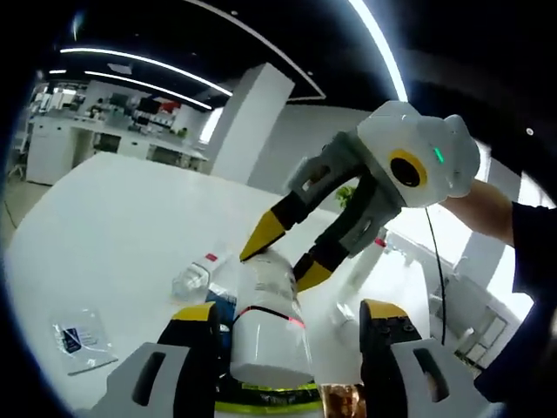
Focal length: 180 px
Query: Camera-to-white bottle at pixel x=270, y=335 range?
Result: 71 mm
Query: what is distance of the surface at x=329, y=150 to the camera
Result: 134 mm
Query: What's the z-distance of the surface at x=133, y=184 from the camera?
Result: 372 mm
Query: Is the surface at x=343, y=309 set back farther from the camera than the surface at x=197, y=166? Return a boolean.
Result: False
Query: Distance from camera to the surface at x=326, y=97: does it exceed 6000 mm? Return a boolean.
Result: False
